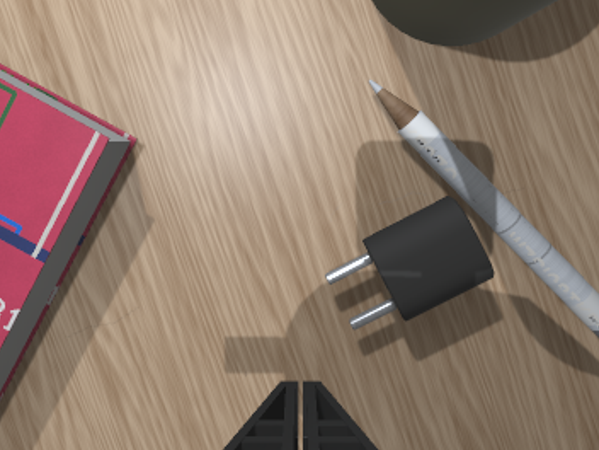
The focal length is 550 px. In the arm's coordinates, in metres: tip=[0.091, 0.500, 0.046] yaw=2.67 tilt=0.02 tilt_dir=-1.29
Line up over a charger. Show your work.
Charger: at (421, 261)
Going straight down, the gripper lands at: (304, 275)
Offset right in the picture ≈ 0.040 m
Offset up in the picture ≈ 0.010 m
Picture right, in the arm's axes = (cos(yaw), sin(yaw)) = (cos(2.67), sin(2.67)) = (-0.891, 0.454)
Picture up, in the arm's axes = (-sin(yaw), cos(yaw)) = (-0.454, -0.891)
Move = offset right * picture right + offset up * picture up = 0.040 * (-0.891, 0.454) + 0.010 * (-0.454, -0.891) = (-0.040, 0.009) m
Target = tip + move = (0.091, 0.500) + (-0.040, 0.009) = (0.051, 0.509) m
Length of the move = sqrt((-0.040)^2 + 0.009^2) = 0.041 m
Already lined up (within 0.02 m)? 0.041 >= 0.02, so no
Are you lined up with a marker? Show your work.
Marker: at (509, 224)
Going straight down, the gripper lands at: (304, 275)
Offset right in the picture ≈ 0.075 m
Offset up in the picture ≈ 0.021 m
Picture right, in the arm's axes = (cos(yaw), sin(yaw)) = (cos(2.67), sin(2.67)) = (-0.891, 0.454)
Picture up, in the arm's axes = (-sin(yaw), cos(yaw)) = (-0.454, -0.891)
Move = offset right * picture right + offset up * picture up = 0.075 * (-0.891, 0.454) + 0.021 * (-0.454, -0.891) = (-0.076, 0.015) m
Target = tip + move = (0.091, 0.500) + (-0.076, 0.015) = (0.015, 0.515) m
Length of the move = sqrt((-0.076)^2 + 0.015^2) = 0.077 m
Lined up (within 0.02 m)? 0.077 >= 0.02, so no
